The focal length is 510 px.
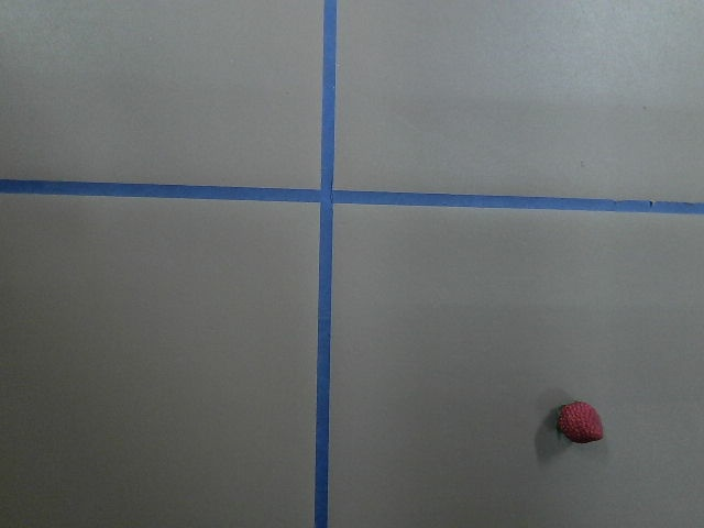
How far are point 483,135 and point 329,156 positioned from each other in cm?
12.3

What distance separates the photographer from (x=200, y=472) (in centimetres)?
38.2

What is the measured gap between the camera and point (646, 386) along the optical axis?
41.5cm

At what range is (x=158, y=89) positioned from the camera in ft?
1.251

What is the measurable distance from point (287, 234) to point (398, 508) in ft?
0.748

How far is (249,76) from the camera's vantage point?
38.7 cm

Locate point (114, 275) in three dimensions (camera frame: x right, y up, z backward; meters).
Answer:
(-0.175, -0.006, -0.378)

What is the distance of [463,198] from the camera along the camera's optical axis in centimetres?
40.3

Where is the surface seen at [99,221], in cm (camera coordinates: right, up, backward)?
(-18.6, 3.3, -37.7)

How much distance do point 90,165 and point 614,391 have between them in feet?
1.449

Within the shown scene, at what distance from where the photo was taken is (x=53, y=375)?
373mm

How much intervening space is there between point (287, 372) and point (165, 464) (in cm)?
11.2

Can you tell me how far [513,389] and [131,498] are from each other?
0.301 metres

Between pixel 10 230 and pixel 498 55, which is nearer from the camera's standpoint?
pixel 10 230

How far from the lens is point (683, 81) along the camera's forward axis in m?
0.420

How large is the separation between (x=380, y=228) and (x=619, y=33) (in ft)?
0.834

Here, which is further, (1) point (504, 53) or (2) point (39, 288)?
(1) point (504, 53)

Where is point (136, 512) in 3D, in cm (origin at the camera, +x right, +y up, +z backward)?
(-15.9, -18.1, -37.7)

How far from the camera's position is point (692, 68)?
421mm

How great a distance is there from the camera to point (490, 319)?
40.4 centimetres
